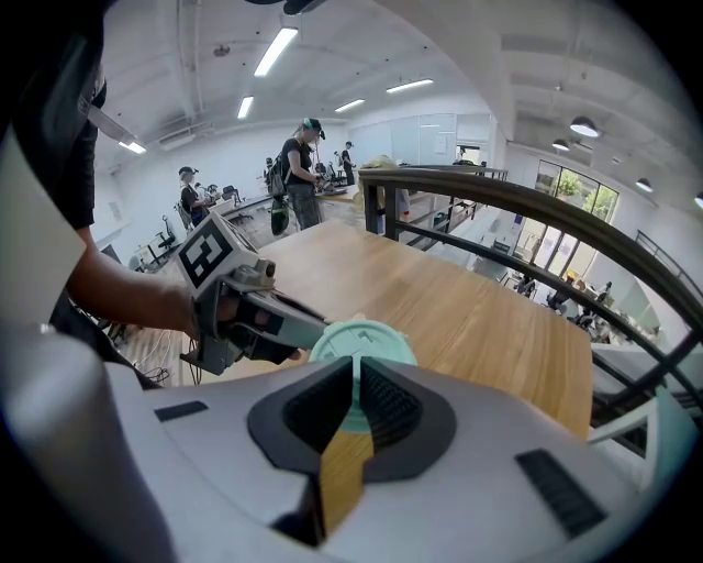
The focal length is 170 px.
The range from the camera to the spot at (499, 285) is 0.40 m.
When the spot at (292, 168) and the spot at (473, 238) are compared by distance to the camera, the closer is the spot at (292, 168).
The estimated distance from the spot at (326, 363) to the spot at (499, 285) is 0.53 m.
The range from the camera to the spot at (305, 134) is 1.20 m.
From the camera's viewpoint, the closer of the spot at (326, 363) and the spot at (378, 272) is the spot at (326, 363).
